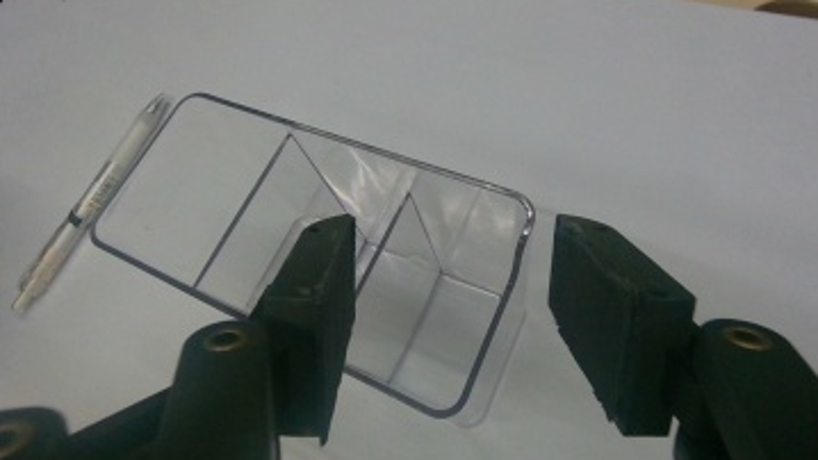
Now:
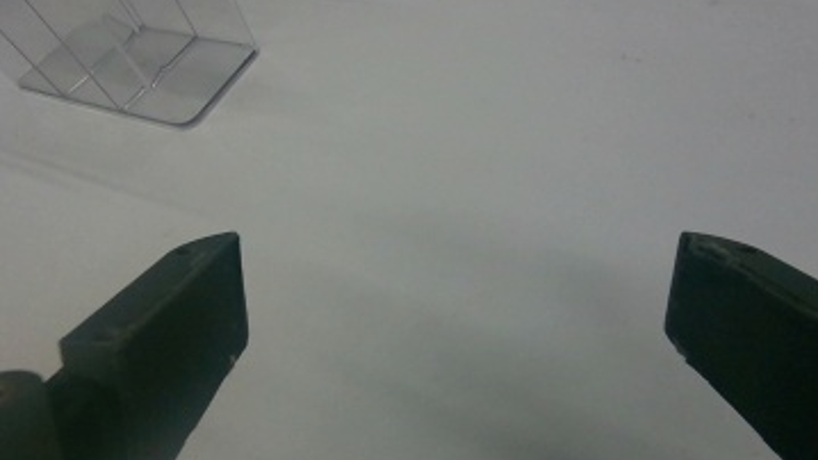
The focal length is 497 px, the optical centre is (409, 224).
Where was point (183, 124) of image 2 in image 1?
[450, 411]
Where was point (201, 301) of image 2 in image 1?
on the gripper
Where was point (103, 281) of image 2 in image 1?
out of view
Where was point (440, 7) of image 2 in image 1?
[734, 264]
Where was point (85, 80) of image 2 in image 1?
hidden
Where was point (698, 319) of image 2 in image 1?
on the gripper
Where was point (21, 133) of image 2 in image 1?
hidden
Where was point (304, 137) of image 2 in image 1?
out of view
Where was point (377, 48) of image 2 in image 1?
hidden
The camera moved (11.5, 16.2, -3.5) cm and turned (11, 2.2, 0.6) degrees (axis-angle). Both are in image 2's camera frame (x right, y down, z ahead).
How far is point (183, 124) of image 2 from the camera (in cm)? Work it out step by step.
Match in image 1: (450, 411)
Lens distortion: small
Corrected for the turn = (450, 411) rotated by (-11, -2.2, -0.6) degrees = (437, 529)
Disparity in y = 529 - 124 = 405 px
Pixels from centre = 529 - 224 = 305 px
Depth = (focal length × move down - pixels from centre × move ahead) / disparity = (497 × 16.2 - 305 × (-3.5)) / 405 = (8051.4 - (-1067.5)) / 405 = 9118.9 / 405 = 22.5 cm
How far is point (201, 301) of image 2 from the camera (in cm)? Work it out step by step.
Match in image 1: it moves with the camera, so can't triangulate
Depth ≈ 7.5 cm
